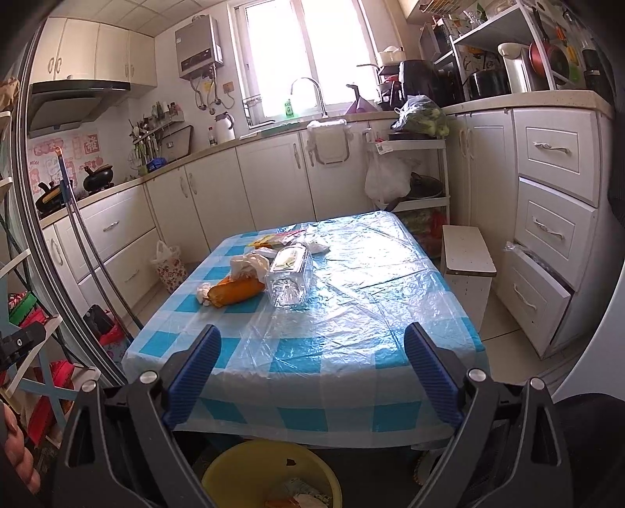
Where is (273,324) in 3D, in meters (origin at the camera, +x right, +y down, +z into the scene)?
(-0.054, 0.086, 0.319)

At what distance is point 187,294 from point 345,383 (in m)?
0.361

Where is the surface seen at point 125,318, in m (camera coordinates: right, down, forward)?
(-1.117, 0.337, 1.089)

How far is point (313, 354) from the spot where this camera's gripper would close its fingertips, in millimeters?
144

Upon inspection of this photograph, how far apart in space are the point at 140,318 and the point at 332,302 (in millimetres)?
1408

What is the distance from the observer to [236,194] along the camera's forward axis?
1347 millimetres

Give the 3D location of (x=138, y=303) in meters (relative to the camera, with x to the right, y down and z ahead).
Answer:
(-1.109, 0.267, 1.220)

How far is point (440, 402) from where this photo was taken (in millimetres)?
66

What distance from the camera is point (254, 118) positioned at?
5.441 ft

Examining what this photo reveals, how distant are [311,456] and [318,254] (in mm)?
381

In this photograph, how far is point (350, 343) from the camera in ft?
0.857

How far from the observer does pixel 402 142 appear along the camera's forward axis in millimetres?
888

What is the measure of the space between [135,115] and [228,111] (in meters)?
0.980

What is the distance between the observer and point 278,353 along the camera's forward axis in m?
0.265

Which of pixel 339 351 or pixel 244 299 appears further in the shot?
pixel 244 299

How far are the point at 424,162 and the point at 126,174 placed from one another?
2.374m

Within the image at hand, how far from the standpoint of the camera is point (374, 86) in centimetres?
140.4

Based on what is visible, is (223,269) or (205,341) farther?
(223,269)

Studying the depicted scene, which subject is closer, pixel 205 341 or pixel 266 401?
pixel 205 341

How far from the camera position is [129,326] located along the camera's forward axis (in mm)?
1089

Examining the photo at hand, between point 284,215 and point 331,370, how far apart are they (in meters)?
1.232

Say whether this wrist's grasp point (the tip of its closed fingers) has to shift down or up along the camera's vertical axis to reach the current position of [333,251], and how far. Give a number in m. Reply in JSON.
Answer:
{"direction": "up", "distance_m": 0.058}

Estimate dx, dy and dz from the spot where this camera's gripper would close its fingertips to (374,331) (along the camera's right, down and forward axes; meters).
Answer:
(0.072, 0.046, 0.141)

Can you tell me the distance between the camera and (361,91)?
4.728 feet

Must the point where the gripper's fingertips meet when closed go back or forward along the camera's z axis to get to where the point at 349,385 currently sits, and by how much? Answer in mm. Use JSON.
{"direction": "forward", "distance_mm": 92}

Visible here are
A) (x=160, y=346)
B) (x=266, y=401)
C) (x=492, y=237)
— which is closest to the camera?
(x=266, y=401)

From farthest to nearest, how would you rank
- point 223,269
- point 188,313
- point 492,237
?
point 492,237, point 223,269, point 188,313
